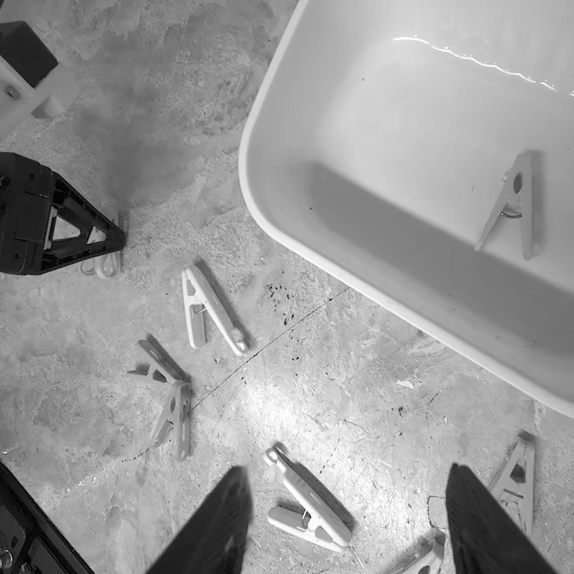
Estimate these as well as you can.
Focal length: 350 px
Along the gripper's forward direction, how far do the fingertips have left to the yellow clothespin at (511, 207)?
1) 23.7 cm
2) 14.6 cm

2) 14.6 cm

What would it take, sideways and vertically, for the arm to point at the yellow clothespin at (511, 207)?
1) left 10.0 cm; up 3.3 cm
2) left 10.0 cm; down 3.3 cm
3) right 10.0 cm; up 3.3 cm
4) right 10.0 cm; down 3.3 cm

3) right 10.0 cm; up 3.3 cm

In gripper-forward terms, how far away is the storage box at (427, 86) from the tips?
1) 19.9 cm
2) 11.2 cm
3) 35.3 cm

1) 19.9 cm

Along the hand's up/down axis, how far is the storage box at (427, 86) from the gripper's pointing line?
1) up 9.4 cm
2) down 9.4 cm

1) up 9.4 cm

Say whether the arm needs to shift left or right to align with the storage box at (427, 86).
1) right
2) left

1) right

